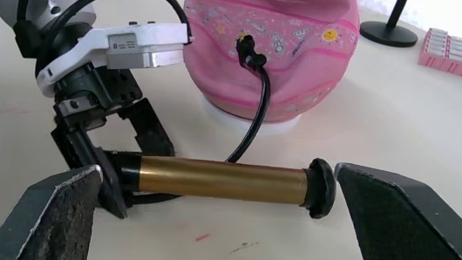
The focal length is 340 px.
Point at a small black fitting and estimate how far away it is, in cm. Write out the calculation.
Pixel: (321, 181)
Endpoints: (318, 218), (321, 159)
Apparent size = √((321 - 318)² + (218 - 159)²) = 59 px
True size ≈ 4.7 cm
Depth = focal length · true size / apparent size = 340 · 4.7 / 59 = 27.1 cm
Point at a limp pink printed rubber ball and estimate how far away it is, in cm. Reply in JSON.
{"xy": [297, 10], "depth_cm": 33.0}
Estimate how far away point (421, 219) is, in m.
0.066
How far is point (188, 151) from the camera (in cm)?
33.7
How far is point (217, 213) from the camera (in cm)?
28.3
